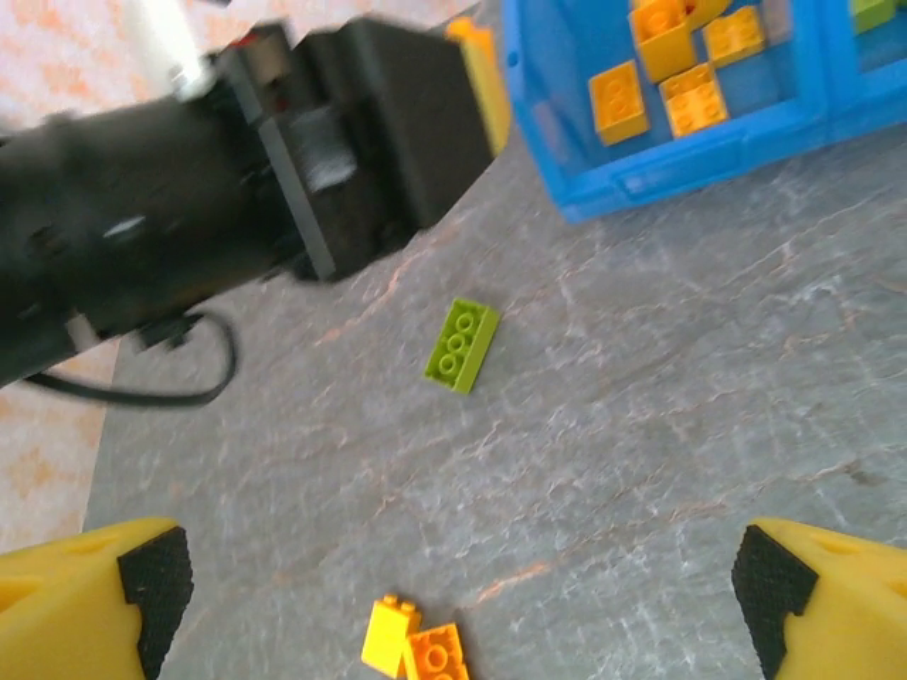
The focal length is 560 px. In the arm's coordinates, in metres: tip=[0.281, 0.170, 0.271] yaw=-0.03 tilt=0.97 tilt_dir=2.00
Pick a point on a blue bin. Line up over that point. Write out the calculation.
Blue bin: pixel (824, 84)
Where the gripper would land: (724, 551)
Gap right in the picture ≈ 0.092 m
Gap up in the picture ≈ 0.215 m
Picture right, in the arm's axes = (cos(yaw), sin(yaw)) = (cos(-0.03), sin(-0.03)) = (1.000, -0.030)
Picture up, in the arm's axes = (-sin(yaw), cos(yaw)) = (0.030, 1.000)
Move = gap right × picture right + gap up × picture up = 0.092 × (1.000, -0.030) + 0.215 × (0.030, 1.000) = (0.098, 0.212) m
Target = tip + move = (0.281, 0.170) + (0.098, 0.212) = (0.379, 0.382) m
Distance to move = √(0.098² + 0.212²) = 0.234 m
Lined up already (within 0.02 m)? 0.234 ≥ 0.02, so no
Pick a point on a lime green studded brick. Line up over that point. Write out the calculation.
Lime green studded brick: pixel (471, 325)
Where the gripper would land: (724, 551)
Gap right in the picture ≈ -0.140 m
Gap up in the picture ≈ 0.152 m
Picture right, in the arm's axes = (cos(yaw), sin(yaw)) = (cos(-0.03), sin(-0.03)) = (1.000, -0.030)
Picture up, in the arm's axes = (-sin(yaw), cos(yaw)) = (0.030, 1.000)
Move = gap right × picture right + gap up × picture up = -0.140 × (1.000, -0.030) + 0.152 × (0.030, 1.000) = (-0.135, 0.156) m
Target = tip + move = (0.281, 0.170) + (-0.135, 0.156) = (0.146, 0.326) m
Distance to move = √((-0.135)² + 0.156²) = 0.206 m
Lined up already (within 0.02 m)? 0.206 ≥ 0.02, so no
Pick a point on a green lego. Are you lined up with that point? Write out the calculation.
Green lego: pixel (868, 21)
Where the gripper would land: (724, 551)
Gap right in the picture ≈ 0.127 m
Gap up in the picture ≈ 0.291 m
Picture right, in the arm's axes = (cos(yaw), sin(yaw)) = (cos(-0.03), sin(-0.03)) = (1.000, -0.030)
Picture up, in the arm's axes = (-sin(yaw), cos(yaw)) = (0.030, 1.000)
Move = gap right × picture right + gap up × picture up = 0.127 × (1.000, -0.030) + 0.291 × (0.030, 1.000) = (0.136, 0.287) m
Target = tip + move = (0.281, 0.170) + (0.136, 0.287) = (0.417, 0.457) m
Distance to move = √(0.136² + 0.287²) = 0.318 m
Lined up (within 0.02 m)? 0.318 ≥ 0.02, so no
